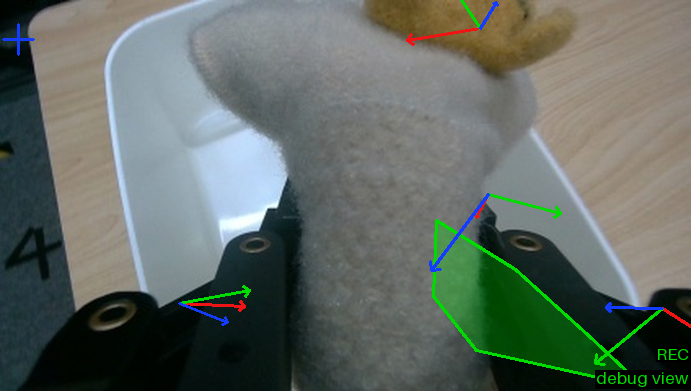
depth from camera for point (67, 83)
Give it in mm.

It's 318 millimetres away.

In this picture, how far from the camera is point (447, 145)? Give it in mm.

Estimated at 79 millimetres.

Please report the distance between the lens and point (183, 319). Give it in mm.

68 millimetres from the camera.

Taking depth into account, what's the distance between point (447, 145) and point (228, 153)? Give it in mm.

About 248 millimetres.

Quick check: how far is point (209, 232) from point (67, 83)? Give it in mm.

About 203 millimetres apart.

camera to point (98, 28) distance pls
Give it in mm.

343 millimetres.

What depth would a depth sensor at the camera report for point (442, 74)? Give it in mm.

Estimated at 85 millimetres.

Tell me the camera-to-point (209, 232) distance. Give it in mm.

Roughly 270 millimetres.

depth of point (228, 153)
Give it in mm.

I'd say 294 millimetres.

